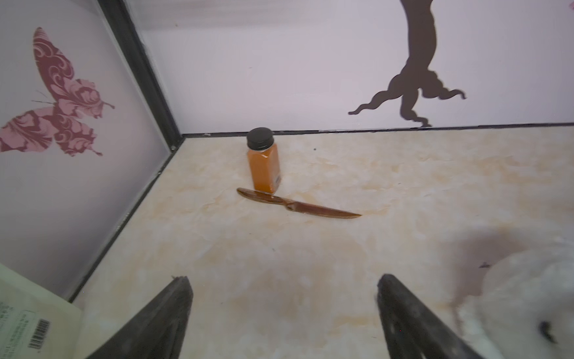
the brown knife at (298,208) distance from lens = 37 cm
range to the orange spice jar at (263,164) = 35 cm
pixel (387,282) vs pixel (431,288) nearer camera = Pixel (387,282)
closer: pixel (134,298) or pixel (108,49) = Pixel (134,298)
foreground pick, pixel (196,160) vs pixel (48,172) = Pixel (48,172)
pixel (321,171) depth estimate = 43 cm
